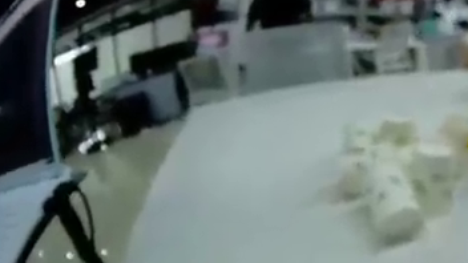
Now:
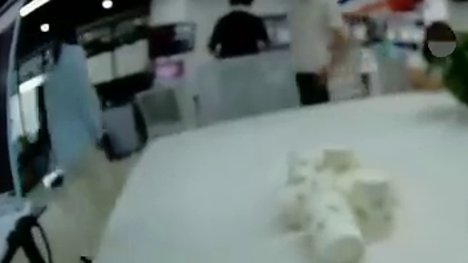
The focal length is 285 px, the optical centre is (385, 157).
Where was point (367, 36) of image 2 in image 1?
[414, 12]
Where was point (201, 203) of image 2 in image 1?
[250, 169]
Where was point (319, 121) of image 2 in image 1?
[373, 93]
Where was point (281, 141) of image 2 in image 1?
[332, 111]
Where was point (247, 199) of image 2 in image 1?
[299, 167]
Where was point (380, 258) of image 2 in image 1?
[437, 233]
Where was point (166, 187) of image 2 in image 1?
[213, 153]
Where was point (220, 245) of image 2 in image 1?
[270, 211]
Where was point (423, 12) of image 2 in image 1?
out of view
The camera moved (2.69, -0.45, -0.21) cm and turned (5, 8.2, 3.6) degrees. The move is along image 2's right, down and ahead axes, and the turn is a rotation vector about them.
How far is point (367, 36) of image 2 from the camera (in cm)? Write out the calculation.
In image 1: (414, 12)
Lens distortion: too large to triangulate
Estimated depth ≈ 505.7 cm
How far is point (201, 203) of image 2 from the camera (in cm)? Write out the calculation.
In image 1: (250, 169)
Lens distortion: too large to triangulate
Estimated depth ≈ 42.8 cm
